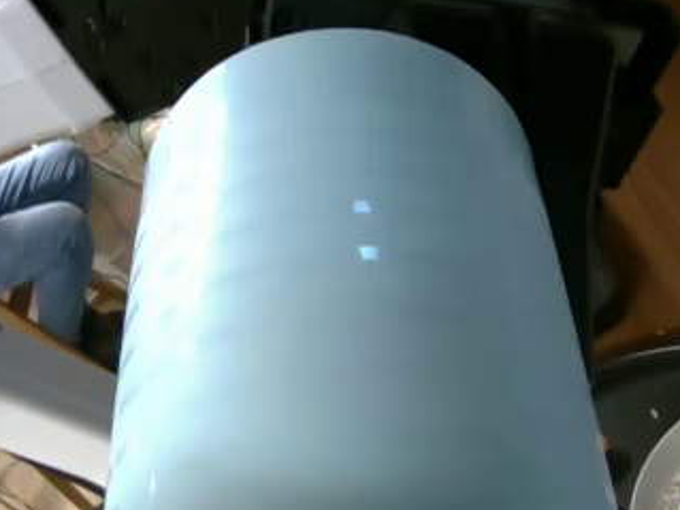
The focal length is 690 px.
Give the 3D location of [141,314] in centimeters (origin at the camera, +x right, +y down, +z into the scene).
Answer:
(-2.5, 0.8, 9.0)

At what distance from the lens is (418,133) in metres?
0.09

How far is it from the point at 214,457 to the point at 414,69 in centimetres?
6.3

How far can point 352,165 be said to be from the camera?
0.291 feet

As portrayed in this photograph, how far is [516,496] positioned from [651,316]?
497 mm

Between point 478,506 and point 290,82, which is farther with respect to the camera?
point 290,82

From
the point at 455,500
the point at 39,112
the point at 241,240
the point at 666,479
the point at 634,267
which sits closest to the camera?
the point at 455,500

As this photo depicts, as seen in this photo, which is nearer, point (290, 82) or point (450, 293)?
point (450, 293)

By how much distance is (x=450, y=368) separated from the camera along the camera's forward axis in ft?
0.24

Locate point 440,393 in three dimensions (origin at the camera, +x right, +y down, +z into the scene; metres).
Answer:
(0.010, 0.014, 0.070)

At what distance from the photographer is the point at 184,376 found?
0.08 meters

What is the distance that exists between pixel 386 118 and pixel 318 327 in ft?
0.11

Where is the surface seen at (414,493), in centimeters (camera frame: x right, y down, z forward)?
(0.7, 2.2, 6.4)

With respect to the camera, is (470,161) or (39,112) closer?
(470,161)

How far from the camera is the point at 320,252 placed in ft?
0.26

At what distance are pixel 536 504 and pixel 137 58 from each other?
198mm

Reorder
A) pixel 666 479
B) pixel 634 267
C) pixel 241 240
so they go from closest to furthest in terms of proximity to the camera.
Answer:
pixel 241 240 < pixel 666 479 < pixel 634 267

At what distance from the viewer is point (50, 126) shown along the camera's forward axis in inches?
9.65

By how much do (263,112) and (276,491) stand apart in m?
0.05

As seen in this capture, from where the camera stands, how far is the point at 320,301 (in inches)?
3.00

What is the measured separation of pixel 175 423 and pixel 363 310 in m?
0.02

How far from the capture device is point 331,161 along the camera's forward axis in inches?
3.51

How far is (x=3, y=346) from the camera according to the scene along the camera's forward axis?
370mm
